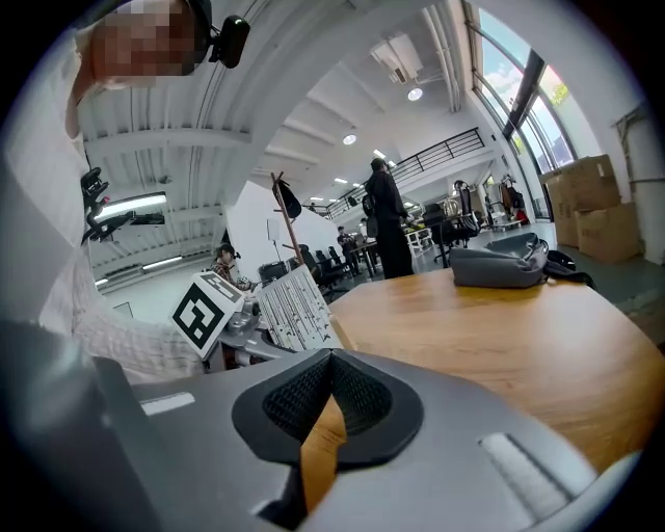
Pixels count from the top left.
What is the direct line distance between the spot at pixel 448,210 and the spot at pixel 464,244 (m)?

approximately 0.99m

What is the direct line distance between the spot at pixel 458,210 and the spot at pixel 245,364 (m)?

approximately 1.97m

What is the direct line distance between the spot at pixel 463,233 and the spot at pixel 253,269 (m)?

approximately 3.71m

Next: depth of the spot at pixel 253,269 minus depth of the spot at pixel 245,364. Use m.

approximately 2.80m

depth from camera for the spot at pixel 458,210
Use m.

approximately 1.32m

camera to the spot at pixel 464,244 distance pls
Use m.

approximately 1.96m

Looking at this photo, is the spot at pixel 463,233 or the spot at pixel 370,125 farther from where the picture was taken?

the spot at pixel 370,125

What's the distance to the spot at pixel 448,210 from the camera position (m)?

approximately 1.40m

